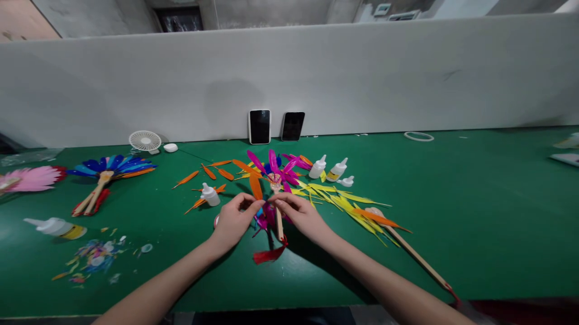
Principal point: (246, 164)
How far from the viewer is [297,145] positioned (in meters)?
0.570

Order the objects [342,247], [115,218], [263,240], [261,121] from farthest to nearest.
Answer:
[261,121] → [115,218] → [263,240] → [342,247]

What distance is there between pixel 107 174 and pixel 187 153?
24.7 centimetres

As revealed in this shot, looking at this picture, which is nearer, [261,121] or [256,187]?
[256,187]

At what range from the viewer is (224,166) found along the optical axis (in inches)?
18.84

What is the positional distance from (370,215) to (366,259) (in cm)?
14.1

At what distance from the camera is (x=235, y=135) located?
1.925ft

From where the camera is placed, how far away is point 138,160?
19.53 inches

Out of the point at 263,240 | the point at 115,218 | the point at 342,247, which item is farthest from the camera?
the point at 115,218

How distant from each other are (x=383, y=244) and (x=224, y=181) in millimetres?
372

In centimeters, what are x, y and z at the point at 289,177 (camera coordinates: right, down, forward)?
(12.3, 4.9, 41.8)

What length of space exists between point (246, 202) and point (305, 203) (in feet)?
0.342

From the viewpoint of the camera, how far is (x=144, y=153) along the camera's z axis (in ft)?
1.898

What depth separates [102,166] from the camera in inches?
17.88

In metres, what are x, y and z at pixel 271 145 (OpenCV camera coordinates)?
(0.097, -0.098, 0.576)

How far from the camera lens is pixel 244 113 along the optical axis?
522 mm

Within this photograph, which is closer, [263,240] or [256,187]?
[256,187]

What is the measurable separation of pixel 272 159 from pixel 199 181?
0.233 metres

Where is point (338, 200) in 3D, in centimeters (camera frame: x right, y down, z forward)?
(21.6, 11.3, 34.5)

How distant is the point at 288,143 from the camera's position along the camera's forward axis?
0.587 meters

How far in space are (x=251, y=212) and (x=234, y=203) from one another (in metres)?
0.034

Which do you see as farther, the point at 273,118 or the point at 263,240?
the point at 273,118

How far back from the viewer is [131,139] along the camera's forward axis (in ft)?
1.599
